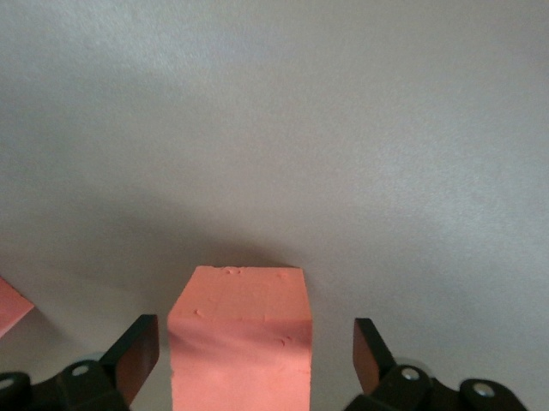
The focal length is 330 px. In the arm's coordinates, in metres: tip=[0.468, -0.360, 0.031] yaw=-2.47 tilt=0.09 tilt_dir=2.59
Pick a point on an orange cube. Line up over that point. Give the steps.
Orange cube: at (240, 338)
Going straight down, the gripper lands at: (256, 334)
Error right in the picture ≈ -0.006 m
Error up in the picture ≈ 0.012 m
Picture right, in the arm's axes = (cos(yaw), sin(yaw)) = (cos(-2.47), sin(-2.47)) = (-0.783, -0.622)
Picture up, in the arm's axes = (-sin(yaw), cos(yaw)) = (0.622, -0.783)
Move = error right × picture right + error up × picture up = -0.006 × (-0.783, -0.622) + 0.012 × (0.622, -0.783) = (0.012, -0.006) m
Goal = tip + move = (0.468, -0.360) + (0.012, -0.006) = (0.480, -0.366) m
Length of the move = √(0.012² + (-0.006)²) = 0.013 m
Lined up already (within 0.02 m)? 0.013 < 0.02, so yes
